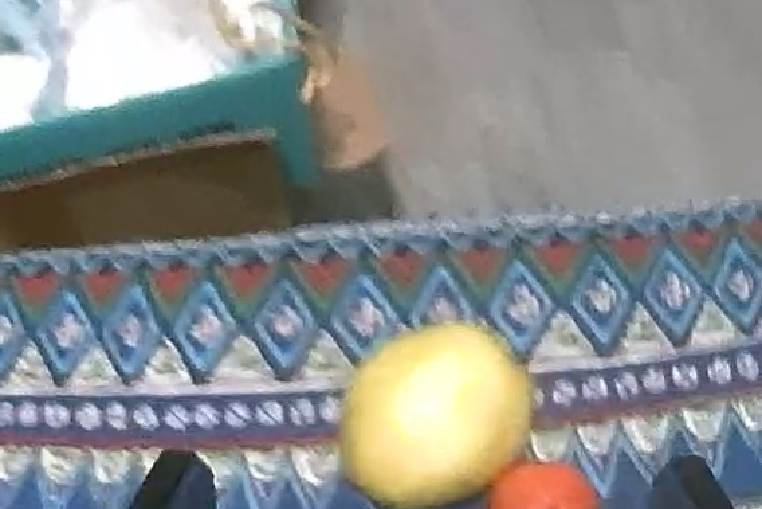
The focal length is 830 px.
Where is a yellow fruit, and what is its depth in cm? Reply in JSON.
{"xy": [438, 408], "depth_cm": 30.1}
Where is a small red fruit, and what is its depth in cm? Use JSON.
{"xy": [542, 505], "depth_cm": 29.7}
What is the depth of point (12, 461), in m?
0.339
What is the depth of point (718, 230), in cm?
39.3
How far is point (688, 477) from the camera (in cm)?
10.2
